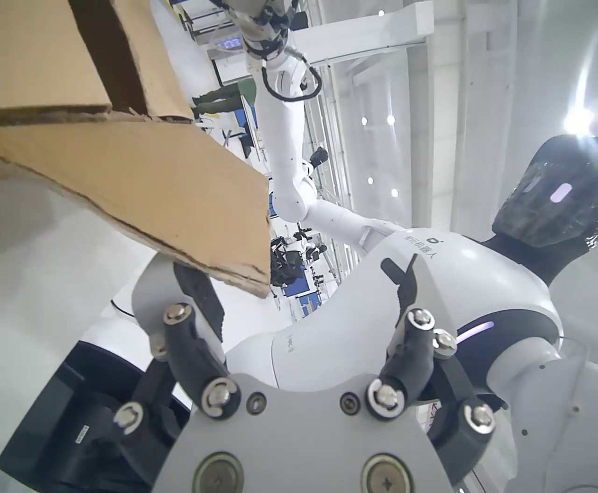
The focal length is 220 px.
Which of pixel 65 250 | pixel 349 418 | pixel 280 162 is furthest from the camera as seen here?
pixel 280 162

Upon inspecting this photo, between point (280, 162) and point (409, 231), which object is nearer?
point (409, 231)

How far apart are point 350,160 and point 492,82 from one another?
337.4cm

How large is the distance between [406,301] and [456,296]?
0.240 m

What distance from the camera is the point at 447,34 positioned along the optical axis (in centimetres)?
339.0

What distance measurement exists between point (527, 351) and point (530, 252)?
0.639 ft

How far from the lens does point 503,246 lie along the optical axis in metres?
0.384

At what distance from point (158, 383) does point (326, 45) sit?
5473 mm

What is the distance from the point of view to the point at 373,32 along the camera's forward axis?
3.811m

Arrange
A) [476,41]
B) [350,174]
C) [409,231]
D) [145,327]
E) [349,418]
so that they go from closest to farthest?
[349,418] → [145,327] → [409,231] → [476,41] → [350,174]

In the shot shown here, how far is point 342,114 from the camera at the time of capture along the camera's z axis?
5828mm

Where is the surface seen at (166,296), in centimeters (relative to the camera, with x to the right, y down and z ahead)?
(-5.1, 1.8, 8.1)

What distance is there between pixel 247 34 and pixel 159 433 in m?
0.411

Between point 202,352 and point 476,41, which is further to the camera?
point 476,41

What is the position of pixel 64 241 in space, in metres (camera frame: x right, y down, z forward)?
(-0.278, -0.007, 0.243)

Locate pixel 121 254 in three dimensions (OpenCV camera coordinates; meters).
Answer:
(-0.276, 0.011, 0.327)

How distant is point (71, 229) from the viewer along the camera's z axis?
256 millimetres

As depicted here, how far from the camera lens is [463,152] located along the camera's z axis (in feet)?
14.576

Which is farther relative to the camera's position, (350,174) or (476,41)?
(350,174)

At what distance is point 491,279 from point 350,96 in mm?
6721

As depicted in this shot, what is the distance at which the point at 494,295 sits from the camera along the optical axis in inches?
10.67

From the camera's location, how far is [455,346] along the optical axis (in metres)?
0.079

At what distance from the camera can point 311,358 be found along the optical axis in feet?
1.186
